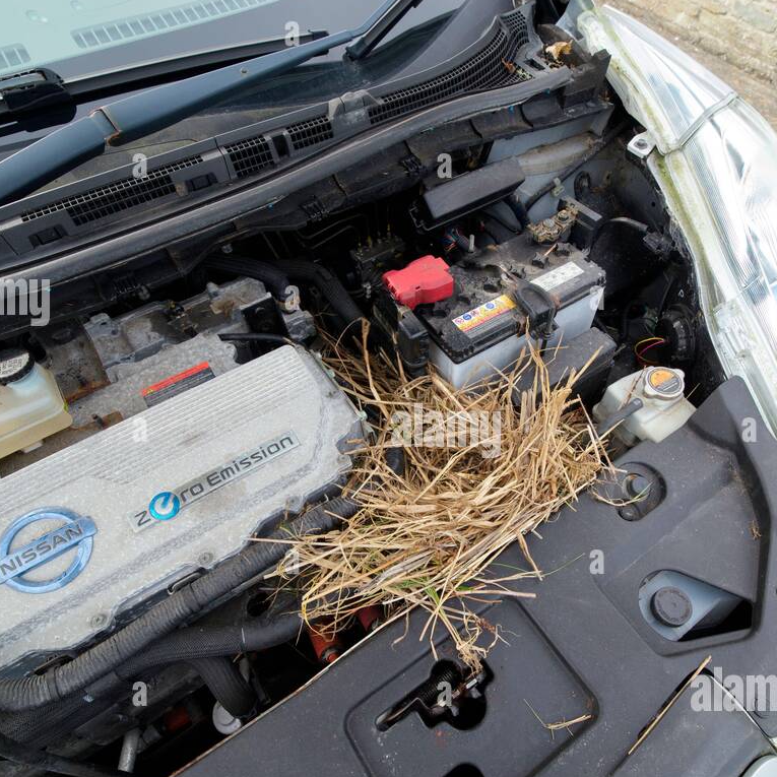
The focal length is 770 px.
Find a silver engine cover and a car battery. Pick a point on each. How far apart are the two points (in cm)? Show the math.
Silver engine cover: pixel (137, 510), depth ~ 67.5 cm
Car battery: pixel (510, 308), depth ~ 81.4 cm
Difference in the image plane ~ 39.9 cm
Depth difference = 81.4 - 67.5 = 13.9 cm
Straight-line distance = sqrt(difference in the image plane**2 + depth difference**2) = sqrt(39.9**2 + 13.9**2) = 42.3 cm
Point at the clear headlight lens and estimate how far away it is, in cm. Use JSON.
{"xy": [758, 263], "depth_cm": 84.5}
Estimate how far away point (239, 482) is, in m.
0.707
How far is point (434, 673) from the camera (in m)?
0.686
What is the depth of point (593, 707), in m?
0.668
